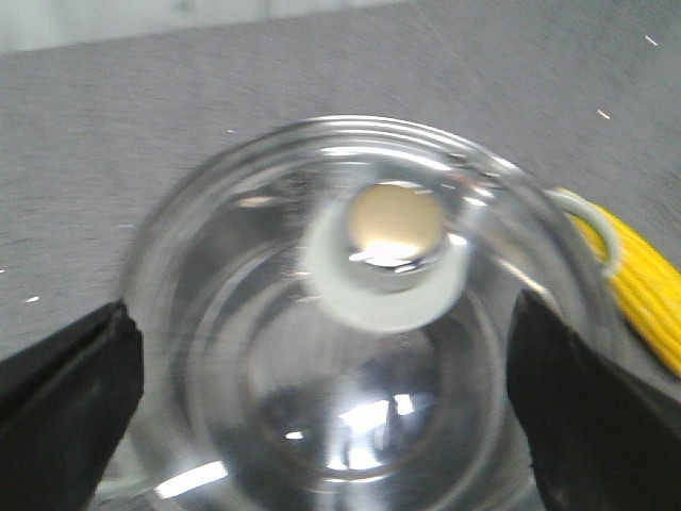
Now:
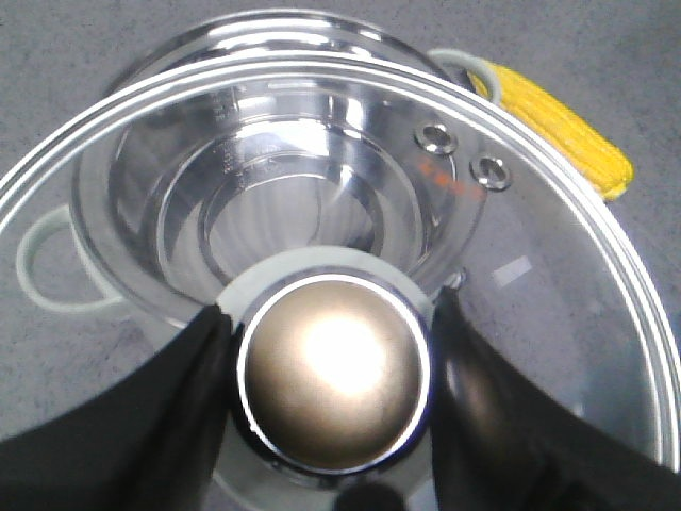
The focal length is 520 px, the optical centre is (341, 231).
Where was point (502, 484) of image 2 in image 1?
on the gripper
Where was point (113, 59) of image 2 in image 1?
[185, 137]
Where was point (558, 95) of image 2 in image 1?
[652, 242]
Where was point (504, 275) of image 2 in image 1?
hidden
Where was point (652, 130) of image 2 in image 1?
out of view
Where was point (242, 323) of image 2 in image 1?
moved
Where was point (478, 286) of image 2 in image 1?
hidden
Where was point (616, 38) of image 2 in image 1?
out of view
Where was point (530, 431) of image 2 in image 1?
on the gripper
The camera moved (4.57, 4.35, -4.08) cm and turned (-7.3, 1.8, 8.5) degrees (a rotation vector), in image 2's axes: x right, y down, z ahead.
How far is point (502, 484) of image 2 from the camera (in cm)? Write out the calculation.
In image 1: it moves with the camera, so can't triangulate
Depth by eye: about 7.9 cm
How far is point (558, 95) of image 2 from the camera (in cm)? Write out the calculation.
In image 1: (652, 242)
Lens distortion: small
Corrected for the turn = (652, 242) rotated by (7.3, -1.8, -8.5) degrees = (627, 131)
Disparity in x = 627 - 558 = 69 px
Pixels from centre = 627 - 341 = 286 px
Depth = (focal length * move right - pixels from centre * move ahead) / disparity = (520 * 4.57 - 286 * (-4.08)) / 69 = (2376.4 - (-1166.88)) / 69 = 3543.28 / 69 = 51.4 cm
